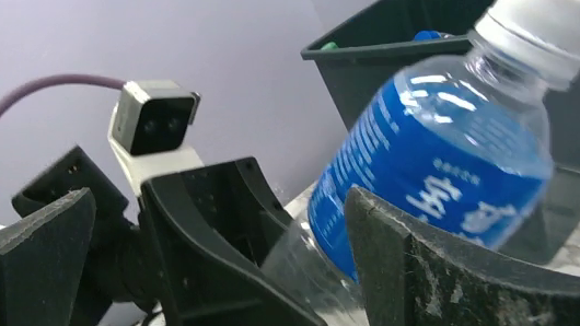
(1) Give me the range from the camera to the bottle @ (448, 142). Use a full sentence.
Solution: From the lens, the bottle @ (448, 142) is about 123 mm away.
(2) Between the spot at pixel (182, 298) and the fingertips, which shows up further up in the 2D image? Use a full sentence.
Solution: The fingertips are further up in the 2D image.
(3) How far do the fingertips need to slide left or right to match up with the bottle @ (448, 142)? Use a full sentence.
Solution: The lateral shift required before the jaws line up with the bottle @ (448, 142) is 68 mm right.
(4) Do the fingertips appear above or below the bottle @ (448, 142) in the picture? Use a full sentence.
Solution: In the picture, the fingertips are below the bottle @ (448, 142).
